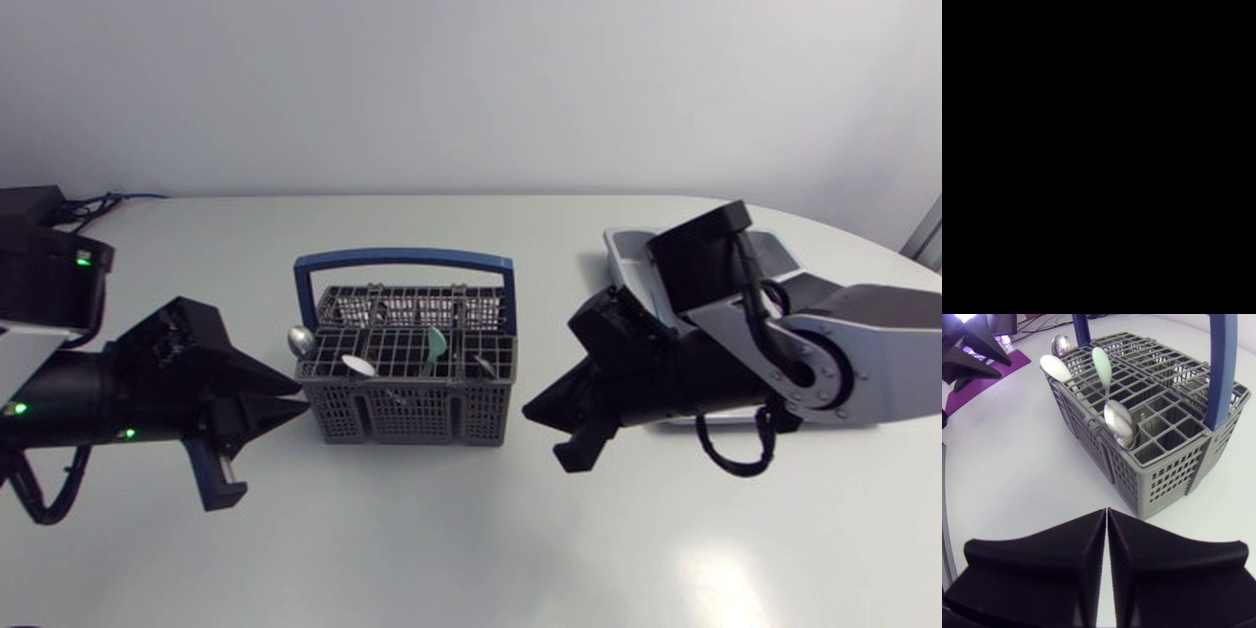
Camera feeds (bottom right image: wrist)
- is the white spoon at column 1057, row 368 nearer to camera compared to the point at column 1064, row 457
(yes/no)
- Yes.
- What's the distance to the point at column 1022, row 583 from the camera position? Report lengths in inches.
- 1.4 in.
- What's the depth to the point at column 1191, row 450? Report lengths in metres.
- 0.126 m.
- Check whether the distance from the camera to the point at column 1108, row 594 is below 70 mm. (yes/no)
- No.
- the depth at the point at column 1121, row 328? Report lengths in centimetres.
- 57.8 cm.
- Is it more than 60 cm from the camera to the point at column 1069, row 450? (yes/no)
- No.
